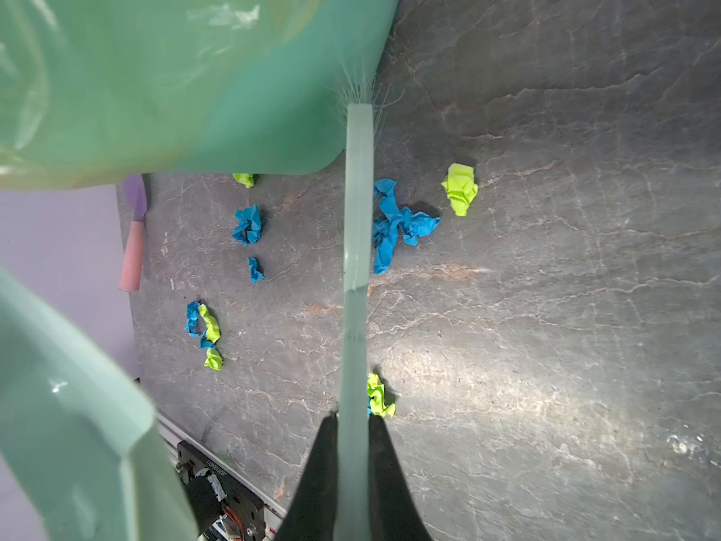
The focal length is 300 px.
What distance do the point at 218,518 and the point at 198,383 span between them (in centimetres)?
17.5

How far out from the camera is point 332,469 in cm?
7.3

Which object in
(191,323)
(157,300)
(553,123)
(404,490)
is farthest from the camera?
(157,300)

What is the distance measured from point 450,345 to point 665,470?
0.124m

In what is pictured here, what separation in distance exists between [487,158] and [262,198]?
0.216m

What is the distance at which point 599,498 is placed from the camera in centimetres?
19.3

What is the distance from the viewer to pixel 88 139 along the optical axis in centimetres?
9.5

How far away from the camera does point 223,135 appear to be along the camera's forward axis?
0.483ft

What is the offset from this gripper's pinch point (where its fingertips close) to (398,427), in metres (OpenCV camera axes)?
(0.036, 0.077, 0.169)

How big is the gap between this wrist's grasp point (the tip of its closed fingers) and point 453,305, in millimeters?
146

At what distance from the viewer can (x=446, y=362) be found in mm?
231

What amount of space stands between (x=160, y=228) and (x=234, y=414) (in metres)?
0.272

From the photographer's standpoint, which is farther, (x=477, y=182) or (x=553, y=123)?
(x=477, y=182)

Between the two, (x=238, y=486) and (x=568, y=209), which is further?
(x=238, y=486)

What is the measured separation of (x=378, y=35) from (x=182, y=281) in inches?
15.15

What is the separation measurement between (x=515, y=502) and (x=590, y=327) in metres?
0.130

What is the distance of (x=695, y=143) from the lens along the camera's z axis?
0.147 metres

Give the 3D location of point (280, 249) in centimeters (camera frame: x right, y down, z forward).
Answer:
(-8.3, -2.0, 30.8)

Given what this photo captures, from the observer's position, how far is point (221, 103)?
0.130 metres

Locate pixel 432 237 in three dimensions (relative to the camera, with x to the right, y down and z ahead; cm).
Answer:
(5.2, -2.3, 22.1)

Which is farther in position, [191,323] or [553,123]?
[191,323]

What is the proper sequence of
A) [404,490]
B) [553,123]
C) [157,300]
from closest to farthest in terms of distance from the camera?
[404,490], [553,123], [157,300]

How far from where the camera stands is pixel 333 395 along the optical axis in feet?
0.978

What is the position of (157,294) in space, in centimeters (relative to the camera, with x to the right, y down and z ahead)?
(-32.6, 3.5, 47.6)

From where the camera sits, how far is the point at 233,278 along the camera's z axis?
1.176 feet

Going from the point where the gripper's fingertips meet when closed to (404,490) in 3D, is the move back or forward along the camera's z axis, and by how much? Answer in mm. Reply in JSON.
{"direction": "back", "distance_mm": 28}

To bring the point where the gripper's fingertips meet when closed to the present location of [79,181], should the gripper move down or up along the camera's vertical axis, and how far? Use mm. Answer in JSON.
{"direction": "up", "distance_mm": 81}
